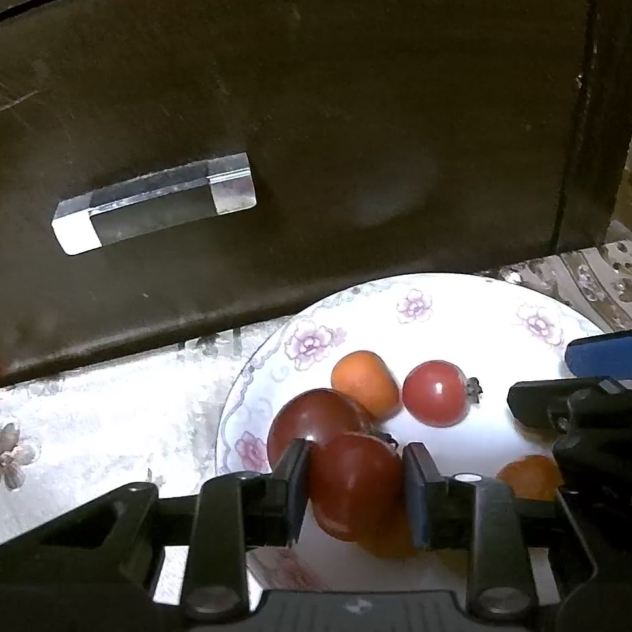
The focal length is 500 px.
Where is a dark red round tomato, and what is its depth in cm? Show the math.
Position in the image: (318, 414)
Endpoints: (267, 438), (356, 403)
Apparent size = sqrt((356 - 267)^2 + (438 - 403)^2) = 96 px
True size: about 3.5 cm
Distance = focal length * true size / apparent size = 500 * 3.5 / 96 = 18.2 cm
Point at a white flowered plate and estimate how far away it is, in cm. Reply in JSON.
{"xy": [506, 333], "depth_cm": 23.3}
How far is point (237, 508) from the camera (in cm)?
8.7
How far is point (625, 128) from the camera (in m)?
0.244
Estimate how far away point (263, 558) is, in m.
0.151
